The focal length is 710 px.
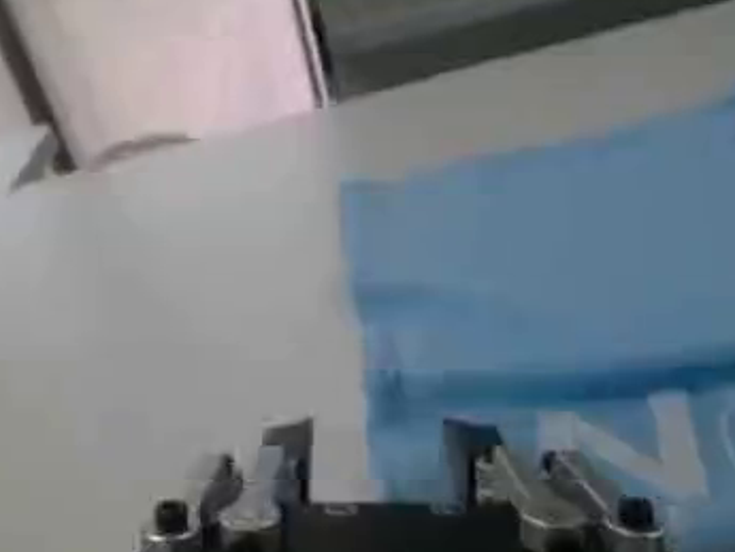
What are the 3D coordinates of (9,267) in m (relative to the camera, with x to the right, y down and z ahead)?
(-0.281, -0.007, 0.538)

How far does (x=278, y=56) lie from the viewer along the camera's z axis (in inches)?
68.75

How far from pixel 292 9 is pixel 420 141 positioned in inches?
47.36

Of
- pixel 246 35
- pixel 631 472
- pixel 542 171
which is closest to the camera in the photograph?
pixel 631 472

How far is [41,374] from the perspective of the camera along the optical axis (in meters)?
0.409

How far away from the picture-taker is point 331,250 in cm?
46.0

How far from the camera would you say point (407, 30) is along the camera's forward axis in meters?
1.198

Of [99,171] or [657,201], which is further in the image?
[99,171]

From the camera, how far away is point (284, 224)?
0.505m

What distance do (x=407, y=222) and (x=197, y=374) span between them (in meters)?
0.170

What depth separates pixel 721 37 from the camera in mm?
631

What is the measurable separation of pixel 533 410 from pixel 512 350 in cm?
3.7

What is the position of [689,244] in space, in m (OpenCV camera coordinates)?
(0.173, -0.017, 0.386)

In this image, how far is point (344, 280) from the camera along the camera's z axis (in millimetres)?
426

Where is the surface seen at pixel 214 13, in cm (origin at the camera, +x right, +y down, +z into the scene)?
(-37.3, -63.5, 167.9)

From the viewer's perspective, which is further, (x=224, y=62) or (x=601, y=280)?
(x=224, y=62)

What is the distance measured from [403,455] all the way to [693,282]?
17.4 cm

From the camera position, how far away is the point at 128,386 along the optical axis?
0.382m

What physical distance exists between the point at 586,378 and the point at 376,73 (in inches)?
53.78

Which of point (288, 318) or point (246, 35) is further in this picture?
point (246, 35)

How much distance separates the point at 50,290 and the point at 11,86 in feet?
4.884

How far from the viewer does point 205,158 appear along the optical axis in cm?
64.8

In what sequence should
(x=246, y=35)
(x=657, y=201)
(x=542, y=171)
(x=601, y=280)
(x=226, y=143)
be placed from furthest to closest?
(x=246, y=35) → (x=226, y=143) → (x=542, y=171) → (x=657, y=201) → (x=601, y=280)
